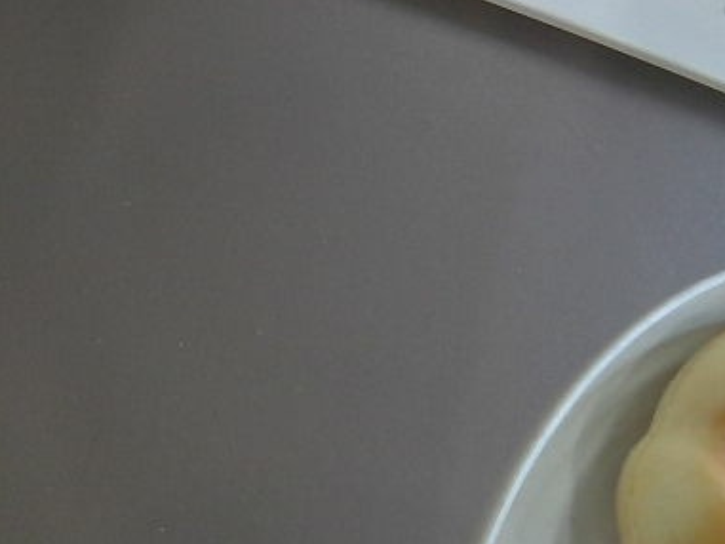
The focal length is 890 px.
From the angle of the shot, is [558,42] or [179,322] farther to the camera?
[558,42]

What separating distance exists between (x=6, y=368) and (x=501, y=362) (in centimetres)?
17.0

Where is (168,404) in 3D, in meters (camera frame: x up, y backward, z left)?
(-0.043, -0.285, 0.063)

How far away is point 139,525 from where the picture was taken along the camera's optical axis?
0.276 metres

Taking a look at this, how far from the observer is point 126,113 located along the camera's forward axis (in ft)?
0.959

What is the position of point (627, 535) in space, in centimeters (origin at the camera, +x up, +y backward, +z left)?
(-5.0, -16.7, -5.1)

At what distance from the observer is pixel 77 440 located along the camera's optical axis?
0.274m

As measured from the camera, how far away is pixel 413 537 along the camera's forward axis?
30.7cm

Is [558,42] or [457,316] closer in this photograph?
[457,316]

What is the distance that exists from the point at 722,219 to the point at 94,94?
25.1cm

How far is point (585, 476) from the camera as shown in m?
0.173

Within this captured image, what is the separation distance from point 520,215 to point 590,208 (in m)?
0.032

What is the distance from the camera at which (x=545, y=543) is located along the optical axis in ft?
0.551

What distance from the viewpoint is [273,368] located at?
29.8cm

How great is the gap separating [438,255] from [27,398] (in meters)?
0.148

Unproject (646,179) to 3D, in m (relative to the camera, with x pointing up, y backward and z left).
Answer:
(0.037, -0.358, -0.114)

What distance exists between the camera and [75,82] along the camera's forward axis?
0.288m

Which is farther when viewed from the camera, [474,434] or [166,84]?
[474,434]

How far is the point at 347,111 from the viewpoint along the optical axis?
0.318m

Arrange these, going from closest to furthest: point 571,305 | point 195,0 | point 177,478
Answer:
point 177,478 → point 195,0 → point 571,305

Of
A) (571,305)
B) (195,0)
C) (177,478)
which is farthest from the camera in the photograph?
(571,305)

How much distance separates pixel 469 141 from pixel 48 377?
0.170 metres

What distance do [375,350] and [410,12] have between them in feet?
0.412
